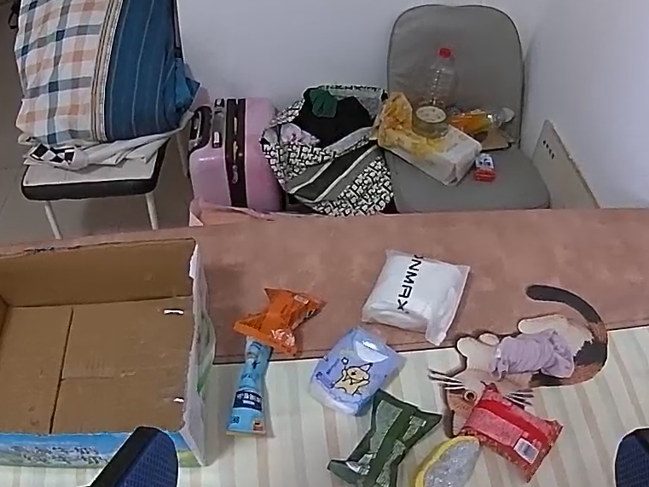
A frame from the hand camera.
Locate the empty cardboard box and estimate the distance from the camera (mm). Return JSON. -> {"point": [74, 350], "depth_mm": 582}
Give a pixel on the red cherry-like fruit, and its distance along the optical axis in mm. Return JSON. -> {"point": null, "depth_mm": null}
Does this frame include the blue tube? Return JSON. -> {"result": true}
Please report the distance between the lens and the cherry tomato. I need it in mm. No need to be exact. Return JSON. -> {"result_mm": null}
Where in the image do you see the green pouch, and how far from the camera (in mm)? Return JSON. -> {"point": [384, 449], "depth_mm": 542}
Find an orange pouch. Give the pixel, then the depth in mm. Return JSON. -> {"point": [275, 319], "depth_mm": 641}
